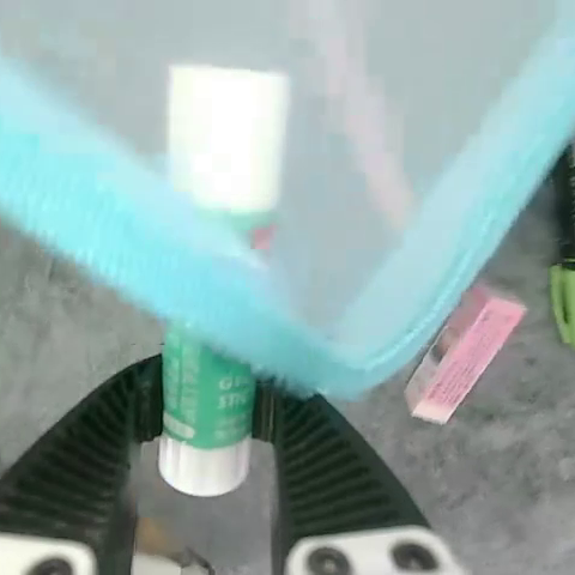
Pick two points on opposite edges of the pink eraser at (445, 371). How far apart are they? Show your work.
Physical span: about 6.3 cm
Opposite edges: (413, 416), (503, 292)
Apparent span = sqrt((503 - 413)^2 + (416 - 292)^2) = 153 px
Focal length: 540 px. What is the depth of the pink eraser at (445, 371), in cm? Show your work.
Distance from the camera = focal length * physical span / apparent span = 540 * 6.3 / 153 = 22.2 cm
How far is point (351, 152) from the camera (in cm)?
19.0
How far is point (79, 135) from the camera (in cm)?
18.9
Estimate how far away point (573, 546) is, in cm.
27.2
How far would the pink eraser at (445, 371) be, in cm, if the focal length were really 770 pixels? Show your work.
Distance from the camera = focal length * physical span / apparent span = 770 * 6.3 / 153 = 31.7 cm
